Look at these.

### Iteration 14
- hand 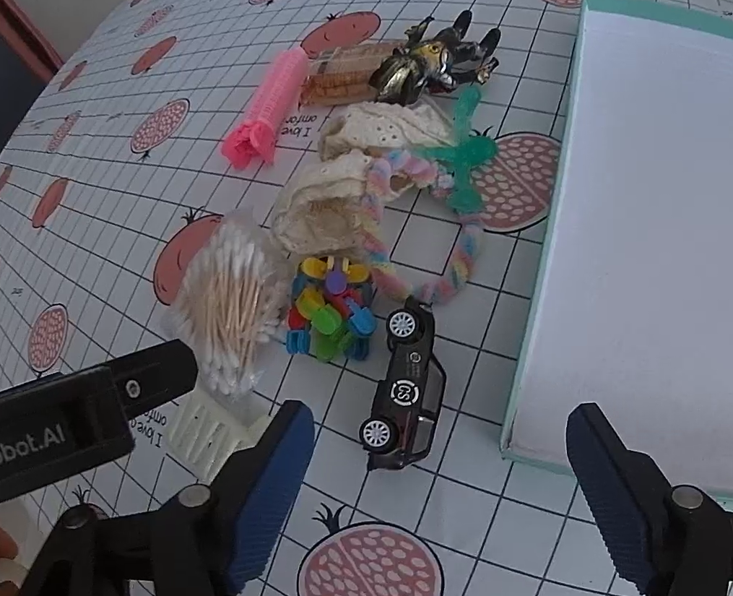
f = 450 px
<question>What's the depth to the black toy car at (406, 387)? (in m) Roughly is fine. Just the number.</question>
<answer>0.16</answer>
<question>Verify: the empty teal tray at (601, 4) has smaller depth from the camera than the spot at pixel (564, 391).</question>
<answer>No</answer>

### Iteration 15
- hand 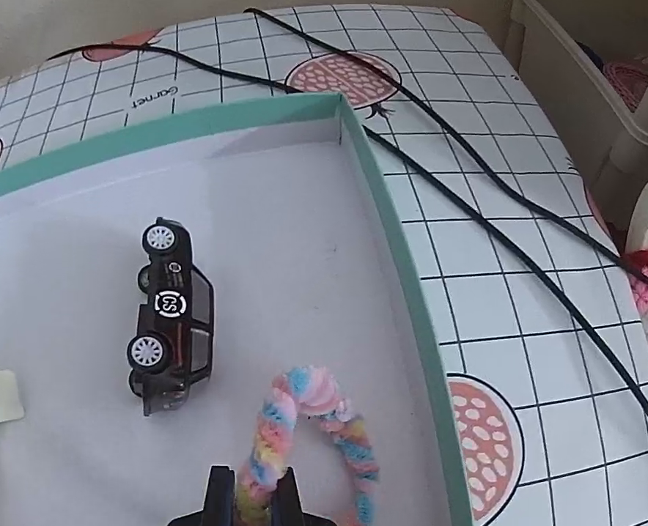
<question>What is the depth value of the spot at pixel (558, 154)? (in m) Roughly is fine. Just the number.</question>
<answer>0.22</answer>
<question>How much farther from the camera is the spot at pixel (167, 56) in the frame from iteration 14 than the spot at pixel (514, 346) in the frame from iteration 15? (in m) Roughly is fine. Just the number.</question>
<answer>0.28</answer>
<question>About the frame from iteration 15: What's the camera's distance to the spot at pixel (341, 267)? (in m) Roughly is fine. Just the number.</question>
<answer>0.17</answer>
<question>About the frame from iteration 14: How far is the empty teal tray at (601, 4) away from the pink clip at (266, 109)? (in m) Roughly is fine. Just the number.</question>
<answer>0.24</answer>
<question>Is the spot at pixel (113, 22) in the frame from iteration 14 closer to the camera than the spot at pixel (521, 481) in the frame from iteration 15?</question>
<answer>No</answer>
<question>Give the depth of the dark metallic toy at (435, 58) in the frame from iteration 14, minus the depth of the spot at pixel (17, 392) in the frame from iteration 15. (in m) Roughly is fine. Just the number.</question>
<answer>0.08</answer>
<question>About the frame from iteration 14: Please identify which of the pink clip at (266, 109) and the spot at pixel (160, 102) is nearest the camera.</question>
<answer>pink clip at (266, 109)</answer>
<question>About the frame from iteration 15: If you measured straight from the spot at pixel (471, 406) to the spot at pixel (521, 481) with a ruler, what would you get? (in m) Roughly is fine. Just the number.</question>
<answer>0.03</answer>
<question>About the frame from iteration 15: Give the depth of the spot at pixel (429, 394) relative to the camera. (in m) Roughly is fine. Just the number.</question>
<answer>0.14</answer>
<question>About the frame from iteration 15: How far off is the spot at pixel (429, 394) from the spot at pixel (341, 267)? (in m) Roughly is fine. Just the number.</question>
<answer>0.06</answer>
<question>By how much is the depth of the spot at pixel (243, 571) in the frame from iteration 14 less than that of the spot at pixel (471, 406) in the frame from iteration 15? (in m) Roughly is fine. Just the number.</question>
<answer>0.08</answer>
